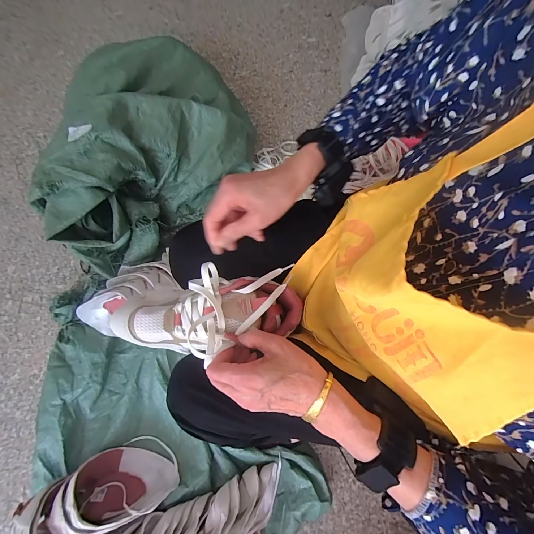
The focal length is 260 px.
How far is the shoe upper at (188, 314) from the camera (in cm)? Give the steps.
Endpoints: (107, 281), (285, 290)
Physical size ≈ 23.5 cm
Size in pixels = √((285 − 107)² + (290 − 281)²) = 178 px
Depth = focal length × physical size / size in pixels = 260 × 23.5 / 178 = 34.3 cm
